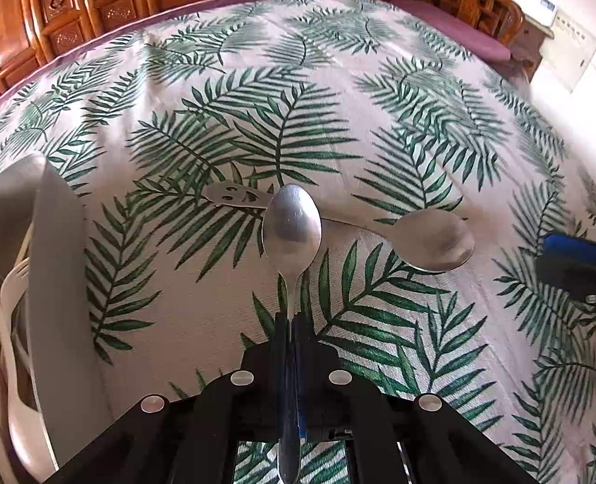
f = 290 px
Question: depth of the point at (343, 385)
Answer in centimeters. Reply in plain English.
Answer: In this image, the depth of the point at (343, 385) is roughly 7.5 cm.

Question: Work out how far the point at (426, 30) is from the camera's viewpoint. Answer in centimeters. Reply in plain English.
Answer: The point at (426, 30) has a depth from the camera of 36.9 cm.

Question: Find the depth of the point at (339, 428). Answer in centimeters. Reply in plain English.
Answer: The camera is separated from the point at (339, 428) by 6.5 cm.

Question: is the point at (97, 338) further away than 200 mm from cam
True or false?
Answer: False

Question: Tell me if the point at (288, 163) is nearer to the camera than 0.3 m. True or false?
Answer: True

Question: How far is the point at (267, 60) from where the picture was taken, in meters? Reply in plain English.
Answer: Measured from the camera, the point at (267, 60) is 0.256 m away.

